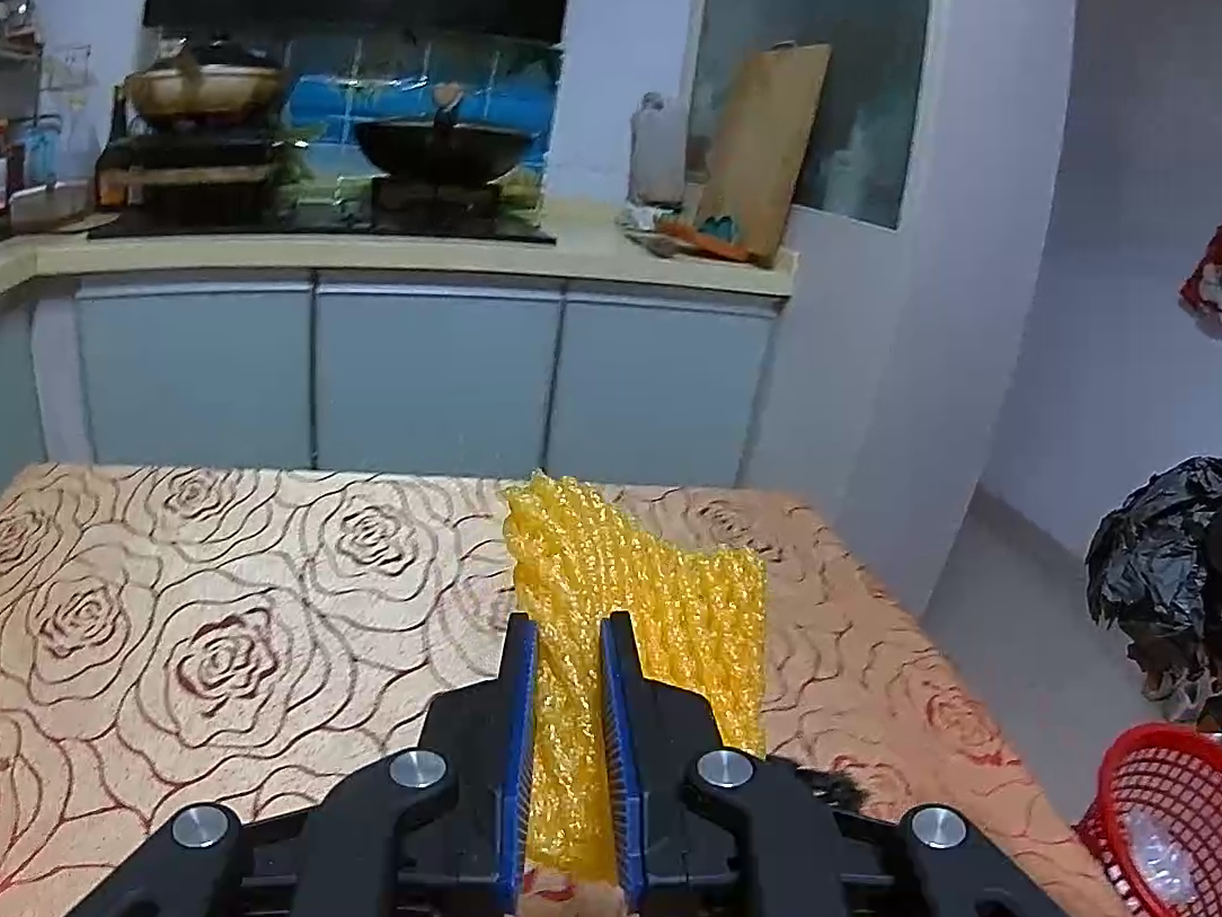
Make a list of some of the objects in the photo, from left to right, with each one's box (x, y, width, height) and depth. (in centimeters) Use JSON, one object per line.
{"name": "gas stove", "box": [89, 125, 466, 120], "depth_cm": 87.2}
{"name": "black wok", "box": [354, 116, 179, 71], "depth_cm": 100.2}
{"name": "wooden cutting board", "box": [697, 44, 134, 218], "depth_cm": 110.3}

